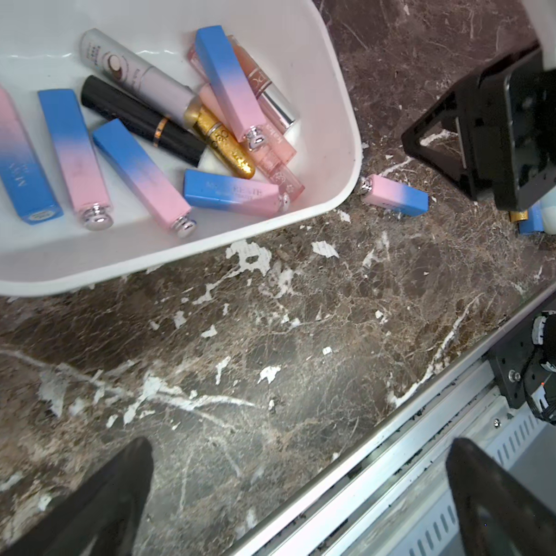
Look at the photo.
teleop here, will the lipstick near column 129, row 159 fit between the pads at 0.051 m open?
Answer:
yes
